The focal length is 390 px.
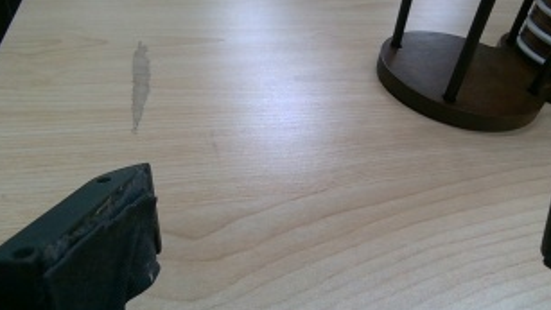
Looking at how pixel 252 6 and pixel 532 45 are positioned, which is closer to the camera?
pixel 532 45

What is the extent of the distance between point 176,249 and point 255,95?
0.358 ft

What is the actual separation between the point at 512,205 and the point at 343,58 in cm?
14.8

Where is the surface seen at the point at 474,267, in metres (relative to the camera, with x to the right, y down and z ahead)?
(0.078, 0.044, 0.145)

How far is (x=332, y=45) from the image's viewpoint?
28.5 cm

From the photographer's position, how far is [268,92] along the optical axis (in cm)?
22.9

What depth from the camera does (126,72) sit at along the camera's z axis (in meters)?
0.232

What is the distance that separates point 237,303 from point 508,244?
0.114 meters

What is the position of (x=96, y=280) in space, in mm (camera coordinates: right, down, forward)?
(-30, 22, 68)

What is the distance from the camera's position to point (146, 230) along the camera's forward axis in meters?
0.086

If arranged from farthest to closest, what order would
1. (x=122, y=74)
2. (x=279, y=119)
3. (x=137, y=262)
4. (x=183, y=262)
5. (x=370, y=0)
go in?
(x=370, y=0), (x=122, y=74), (x=279, y=119), (x=183, y=262), (x=137, y=262)

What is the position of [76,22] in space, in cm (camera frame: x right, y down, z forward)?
(-13.2, -8.8, 27.5)

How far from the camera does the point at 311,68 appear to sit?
25.4cm

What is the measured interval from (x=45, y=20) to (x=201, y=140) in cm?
16.2

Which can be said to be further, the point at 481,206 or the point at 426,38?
the point at 426,38

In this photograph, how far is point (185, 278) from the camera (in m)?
0.135

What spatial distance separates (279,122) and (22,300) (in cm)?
15.9

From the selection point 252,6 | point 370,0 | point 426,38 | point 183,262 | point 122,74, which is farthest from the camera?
point 370,0

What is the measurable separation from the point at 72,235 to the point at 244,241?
8.9 cm

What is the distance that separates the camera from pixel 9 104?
202 millimetres

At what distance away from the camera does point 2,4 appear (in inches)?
43.62

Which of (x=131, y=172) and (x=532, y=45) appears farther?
(x=532, y=45)

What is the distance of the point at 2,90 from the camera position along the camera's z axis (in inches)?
8.26
